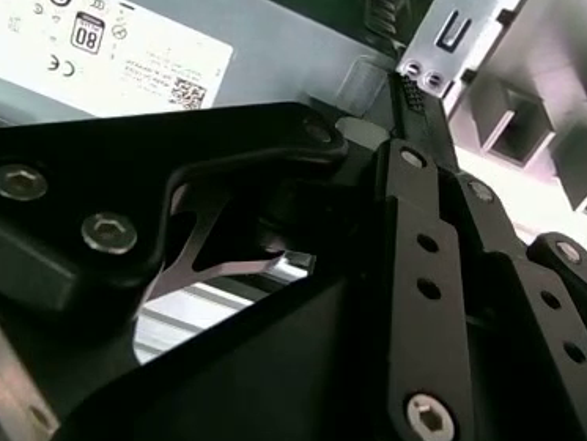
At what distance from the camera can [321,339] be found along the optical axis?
0.267ft

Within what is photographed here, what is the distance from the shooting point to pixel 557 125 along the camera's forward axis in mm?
355

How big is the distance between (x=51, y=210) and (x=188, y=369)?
27 millimetres

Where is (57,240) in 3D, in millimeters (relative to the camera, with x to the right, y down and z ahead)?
(-28, 2, 77)

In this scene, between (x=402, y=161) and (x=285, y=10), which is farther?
(x=285, y=10)

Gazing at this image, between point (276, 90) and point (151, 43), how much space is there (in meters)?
0.040

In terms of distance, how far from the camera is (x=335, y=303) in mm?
88

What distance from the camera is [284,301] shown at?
0.086 m

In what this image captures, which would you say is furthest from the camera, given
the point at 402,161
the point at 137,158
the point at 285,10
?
the point at 285,10

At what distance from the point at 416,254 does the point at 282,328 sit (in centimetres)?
2.4

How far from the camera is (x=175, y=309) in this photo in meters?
0.399

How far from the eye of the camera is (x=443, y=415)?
0.069m

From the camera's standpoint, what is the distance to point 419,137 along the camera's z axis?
0.146 meters

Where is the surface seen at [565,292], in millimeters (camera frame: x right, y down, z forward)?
(45, 12, 100)

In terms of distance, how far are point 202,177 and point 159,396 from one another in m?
0.040

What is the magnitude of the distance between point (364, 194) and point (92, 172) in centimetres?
4.9

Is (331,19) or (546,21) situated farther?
(546,21)

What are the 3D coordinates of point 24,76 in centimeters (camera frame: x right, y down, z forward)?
(-8.5, -4.6, 20.3)

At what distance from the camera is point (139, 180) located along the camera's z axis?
90 mm

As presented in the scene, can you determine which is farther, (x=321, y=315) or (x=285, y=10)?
(x=285, y=10)

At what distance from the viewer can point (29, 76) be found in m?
0.203

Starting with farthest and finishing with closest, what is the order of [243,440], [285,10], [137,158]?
[285,10]
[137,158]
[243,440]
